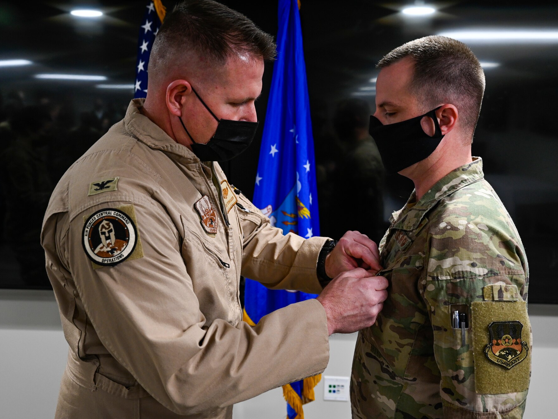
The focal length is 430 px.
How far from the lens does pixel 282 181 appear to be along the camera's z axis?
8.27ft

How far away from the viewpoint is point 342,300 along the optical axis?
3.93ft

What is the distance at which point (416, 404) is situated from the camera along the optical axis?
3.89ft

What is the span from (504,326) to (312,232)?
1511 mm

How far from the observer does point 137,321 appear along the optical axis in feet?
3.24

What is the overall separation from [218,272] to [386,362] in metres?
0.56

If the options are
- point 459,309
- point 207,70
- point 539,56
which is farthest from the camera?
point 539,56

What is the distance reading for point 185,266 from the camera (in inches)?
47.5

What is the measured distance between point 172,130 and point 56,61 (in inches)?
66.3

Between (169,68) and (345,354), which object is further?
(345,354)

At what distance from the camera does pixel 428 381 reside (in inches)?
46.4

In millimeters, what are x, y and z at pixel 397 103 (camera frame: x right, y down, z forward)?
(356, -317, 1290)

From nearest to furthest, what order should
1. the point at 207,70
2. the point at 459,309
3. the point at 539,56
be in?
1. the point at 459,309
2. the point at 207,70
3. the point at 539,56

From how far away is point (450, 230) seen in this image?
3.53 feet

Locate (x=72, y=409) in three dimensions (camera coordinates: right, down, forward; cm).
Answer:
(-62, 60, 128)

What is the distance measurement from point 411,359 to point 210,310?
580mm

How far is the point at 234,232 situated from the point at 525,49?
199 cm

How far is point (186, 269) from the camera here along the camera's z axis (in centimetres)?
117

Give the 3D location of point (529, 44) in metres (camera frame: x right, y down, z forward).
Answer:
(1.37, -0.90, 2.36)

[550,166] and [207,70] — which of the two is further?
[550,166]

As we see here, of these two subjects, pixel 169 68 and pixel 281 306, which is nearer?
pixel 169 68

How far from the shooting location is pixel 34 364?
273 centimetres

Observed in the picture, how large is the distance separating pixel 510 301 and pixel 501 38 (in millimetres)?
1915
